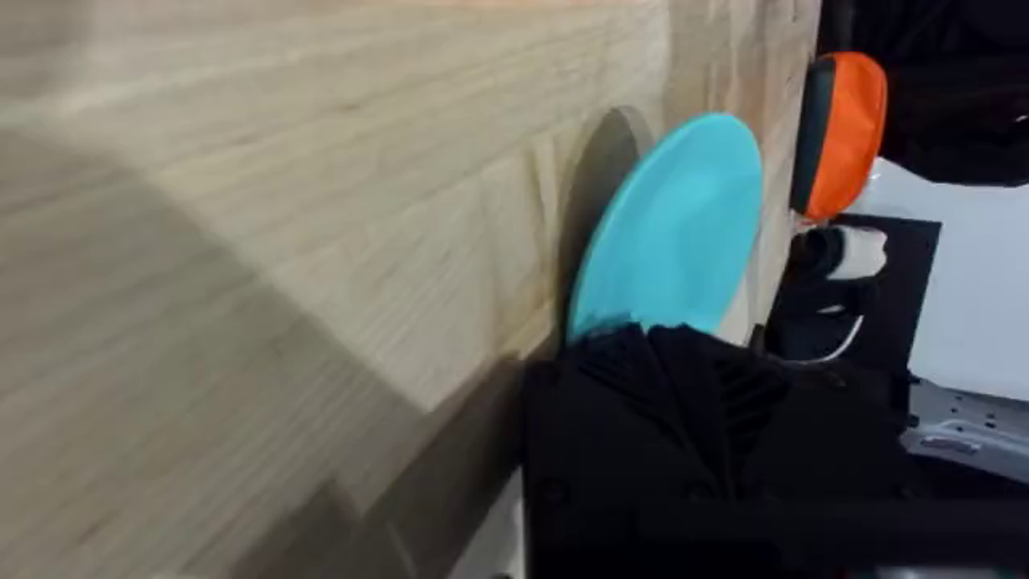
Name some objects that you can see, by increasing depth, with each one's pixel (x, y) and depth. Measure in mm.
- orange and black pouch: [844, 97], 815 mm
- white board: [973, 324], 1749 mm

